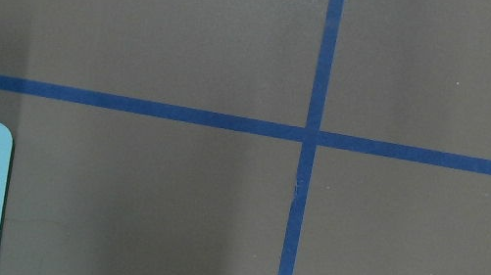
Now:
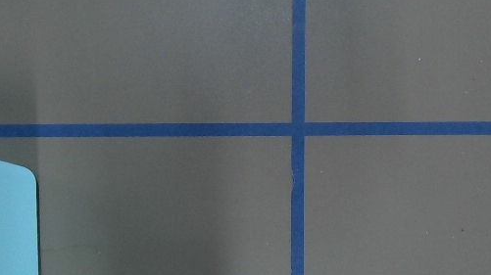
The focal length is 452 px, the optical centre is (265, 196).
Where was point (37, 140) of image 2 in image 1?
[22, 97]
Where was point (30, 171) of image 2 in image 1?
[8, 130]
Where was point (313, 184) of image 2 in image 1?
[316, 199]
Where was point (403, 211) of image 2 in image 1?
[409, 247]
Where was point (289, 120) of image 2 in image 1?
[303, 125]
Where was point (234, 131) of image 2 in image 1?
[240, 126]
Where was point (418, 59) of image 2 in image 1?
[457, 83]
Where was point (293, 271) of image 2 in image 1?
out of view
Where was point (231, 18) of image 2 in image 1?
[260, 0]
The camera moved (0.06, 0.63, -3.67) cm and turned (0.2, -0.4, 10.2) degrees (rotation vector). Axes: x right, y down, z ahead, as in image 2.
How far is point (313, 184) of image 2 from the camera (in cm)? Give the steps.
In image 1: (316, 199)
Lens distortion: small
Corrected for the turn = (316, 199) rotated by (-0.2, 0.4, -10.2) degrees = (319, 191)
Disparity in y = 191 - 184 = 7 px, too small to triangulate
Depth by eye ≈ 35.5 cm
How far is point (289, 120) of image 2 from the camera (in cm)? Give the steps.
In image 1: (303, 125)
Lens distortion: small
Corrected for the turn = (303, 125) rotated by (-0.2, 0.4, -10.2) degrees = (293, 121)
Disparity in x = 293 - 289 = 4 px, too small to triangulate
Depth by eye ≈ 35.5 cm
